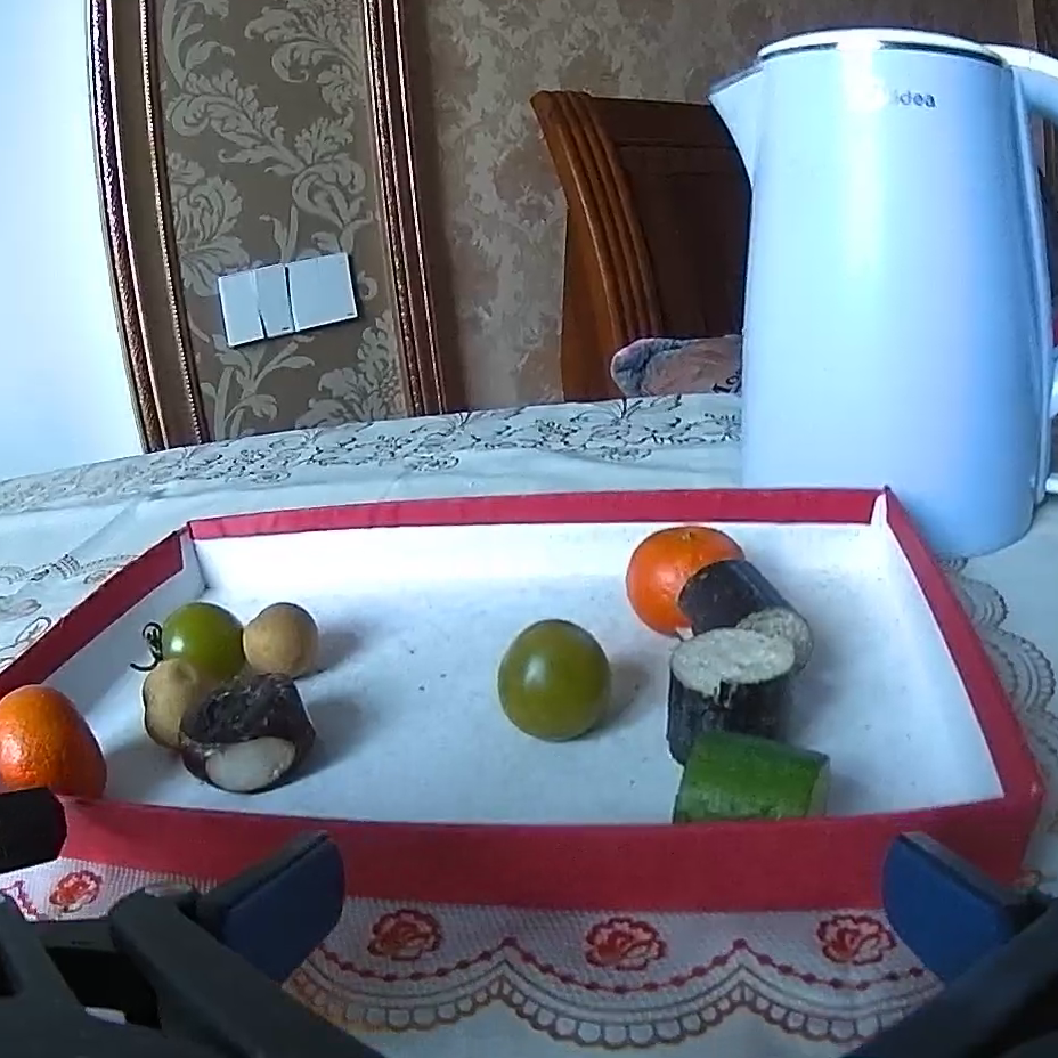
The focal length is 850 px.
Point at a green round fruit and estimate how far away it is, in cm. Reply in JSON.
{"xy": [552, 670], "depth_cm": 24.3}
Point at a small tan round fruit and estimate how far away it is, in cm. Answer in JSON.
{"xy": [279, 640], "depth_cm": 28.8}
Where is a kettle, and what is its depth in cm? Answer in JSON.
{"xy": [906, 361], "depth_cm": 33.4}
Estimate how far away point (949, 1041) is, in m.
0.06
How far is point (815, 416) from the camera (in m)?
0.36
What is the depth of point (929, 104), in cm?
28.3
